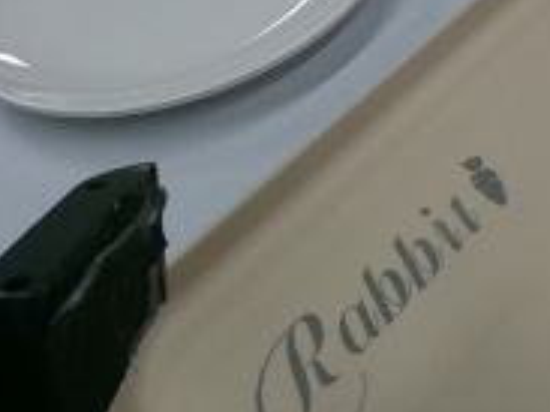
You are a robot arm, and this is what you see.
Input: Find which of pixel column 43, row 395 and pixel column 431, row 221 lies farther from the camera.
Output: pixel column 431, row 221
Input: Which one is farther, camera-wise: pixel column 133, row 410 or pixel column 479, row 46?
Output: pixel column 479, row 46
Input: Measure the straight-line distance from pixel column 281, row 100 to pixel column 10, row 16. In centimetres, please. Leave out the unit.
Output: 15.3
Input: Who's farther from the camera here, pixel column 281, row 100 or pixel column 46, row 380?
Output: pixel column 281, row 100
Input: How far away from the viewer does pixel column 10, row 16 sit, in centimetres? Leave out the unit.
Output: 31.3
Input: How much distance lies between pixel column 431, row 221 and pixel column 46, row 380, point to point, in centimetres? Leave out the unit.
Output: 14.1
